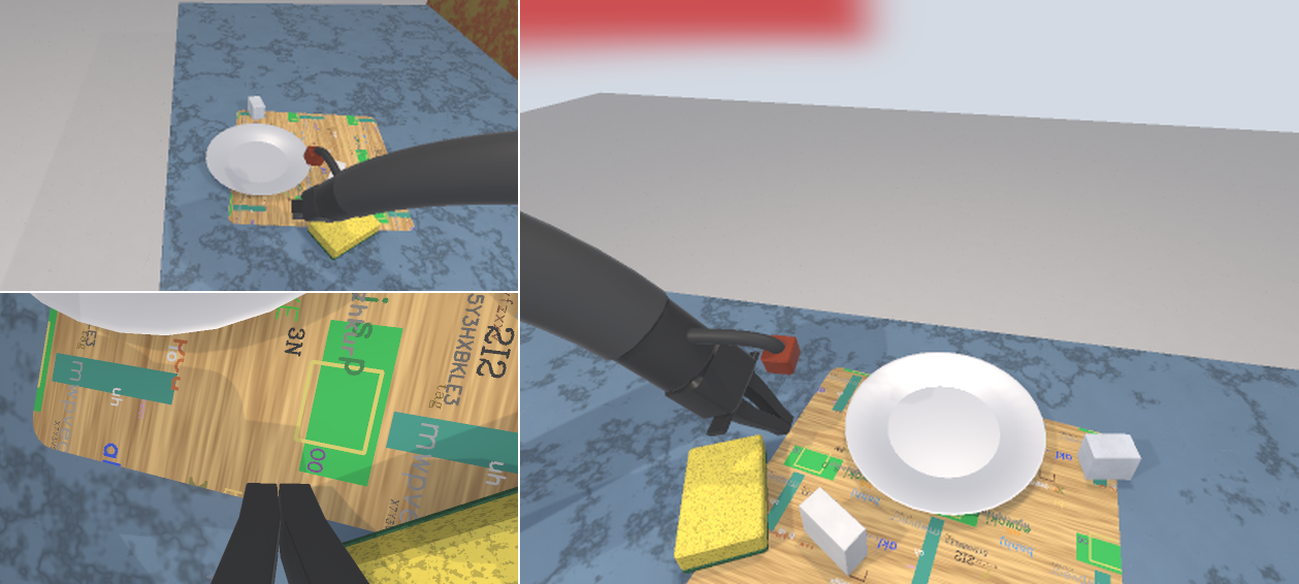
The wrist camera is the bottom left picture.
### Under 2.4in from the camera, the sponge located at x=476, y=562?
no

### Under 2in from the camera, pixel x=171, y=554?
no

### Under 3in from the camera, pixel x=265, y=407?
no

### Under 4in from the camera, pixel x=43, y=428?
no

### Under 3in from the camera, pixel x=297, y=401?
no

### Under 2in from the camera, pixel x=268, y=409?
no

